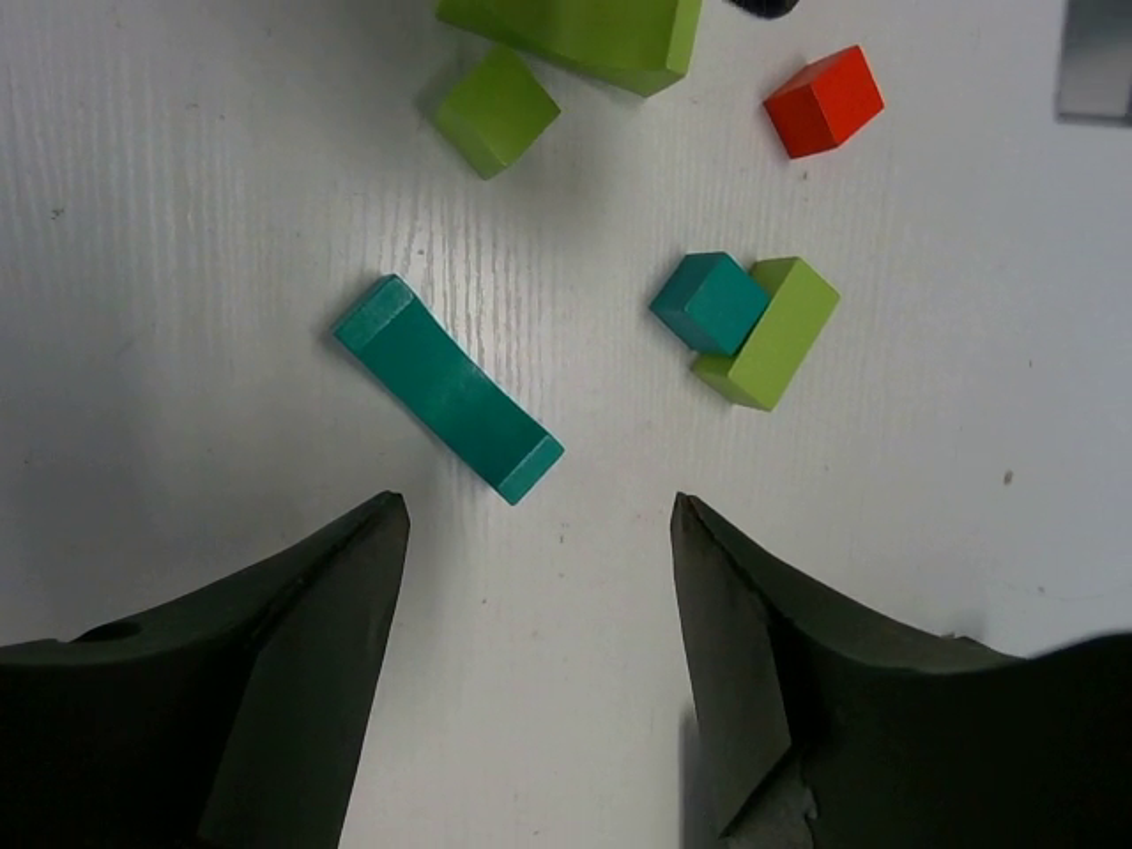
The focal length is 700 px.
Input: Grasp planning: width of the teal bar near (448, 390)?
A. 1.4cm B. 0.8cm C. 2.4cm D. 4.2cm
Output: C.
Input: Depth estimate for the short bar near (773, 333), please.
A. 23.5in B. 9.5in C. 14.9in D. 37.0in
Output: B.
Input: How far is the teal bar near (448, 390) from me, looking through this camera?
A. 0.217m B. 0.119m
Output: A.
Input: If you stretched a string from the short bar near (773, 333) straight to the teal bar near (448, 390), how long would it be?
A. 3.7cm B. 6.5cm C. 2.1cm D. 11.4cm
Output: D.
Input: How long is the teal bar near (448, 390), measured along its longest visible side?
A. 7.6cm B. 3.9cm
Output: A.
